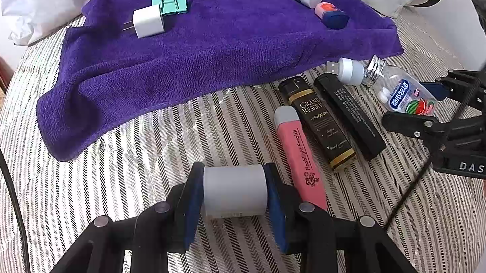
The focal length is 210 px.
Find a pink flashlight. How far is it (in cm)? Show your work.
Location: (300, 151)
Opposite edges: (287, 163), (312, 155)
Size in pixels = sqrt((312 - 287)^2 + (163 - 155)^2) = 26 px
Real size: about 1.6 cm
Depth = focal length * real size / size in pixels = 210 * 1.6 / 26 = 12.9 cm
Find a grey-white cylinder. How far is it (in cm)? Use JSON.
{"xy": [235, 190], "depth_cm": 9.4}
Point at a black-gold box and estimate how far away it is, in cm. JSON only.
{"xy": [319, 121], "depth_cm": 13.4}
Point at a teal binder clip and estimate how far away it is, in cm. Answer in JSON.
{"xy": [169, 0], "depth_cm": 20.0}
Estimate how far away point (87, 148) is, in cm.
12.8
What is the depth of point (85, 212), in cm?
10.2
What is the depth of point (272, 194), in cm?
8.8
